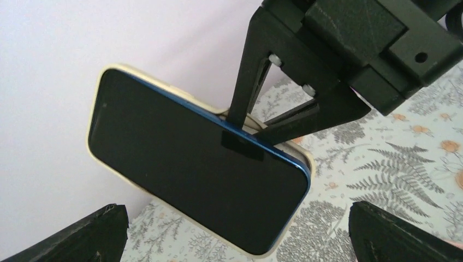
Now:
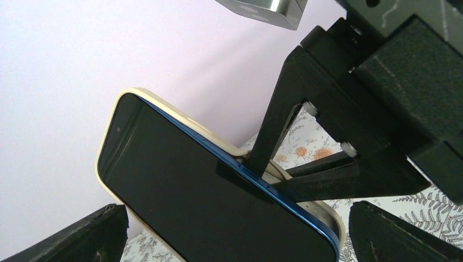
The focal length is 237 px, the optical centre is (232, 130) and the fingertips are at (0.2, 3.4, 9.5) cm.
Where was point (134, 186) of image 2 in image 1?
[127, 157]
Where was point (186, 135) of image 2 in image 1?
[170, 100]
